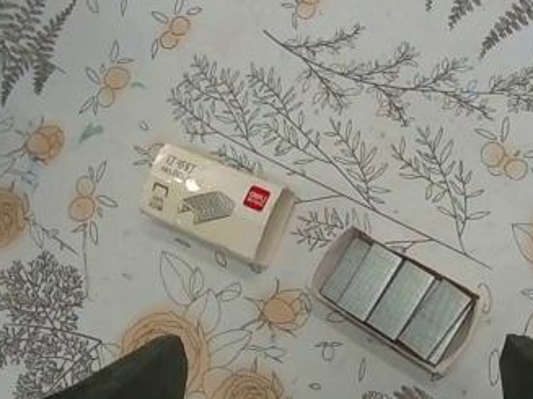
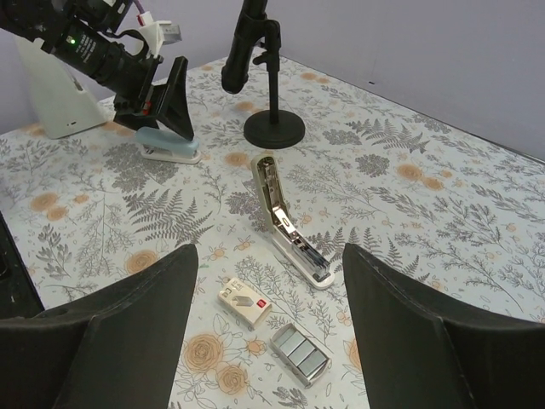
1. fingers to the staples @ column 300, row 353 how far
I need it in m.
0.221 m.
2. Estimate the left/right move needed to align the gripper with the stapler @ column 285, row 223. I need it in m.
Right 0.017 m.
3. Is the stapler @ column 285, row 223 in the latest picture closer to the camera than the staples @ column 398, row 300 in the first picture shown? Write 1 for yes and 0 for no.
0
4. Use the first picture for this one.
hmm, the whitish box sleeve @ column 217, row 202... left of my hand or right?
Left.
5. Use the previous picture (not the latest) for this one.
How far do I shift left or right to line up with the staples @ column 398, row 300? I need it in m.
Right 0.019 m.
